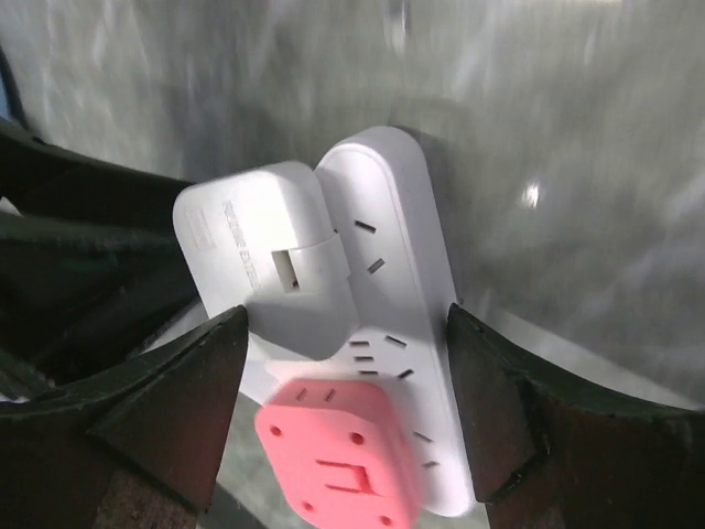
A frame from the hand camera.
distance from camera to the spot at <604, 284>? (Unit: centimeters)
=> about 13.1cm
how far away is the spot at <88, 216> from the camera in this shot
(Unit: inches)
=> about 7.5in
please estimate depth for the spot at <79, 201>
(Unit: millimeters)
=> about 189mm
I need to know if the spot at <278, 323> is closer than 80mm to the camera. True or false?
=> false
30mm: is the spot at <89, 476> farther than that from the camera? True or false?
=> true
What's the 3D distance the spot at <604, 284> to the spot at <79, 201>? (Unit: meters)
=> about 0.209m
